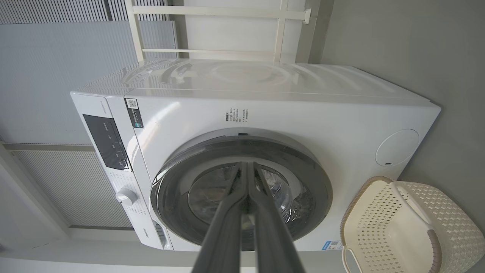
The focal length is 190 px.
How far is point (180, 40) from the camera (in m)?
1.031
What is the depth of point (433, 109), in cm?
37.2
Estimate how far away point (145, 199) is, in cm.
50.8
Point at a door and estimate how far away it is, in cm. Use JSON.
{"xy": [318, 182], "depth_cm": 40.6}
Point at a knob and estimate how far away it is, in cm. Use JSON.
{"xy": [126, 196], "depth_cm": 49.3}
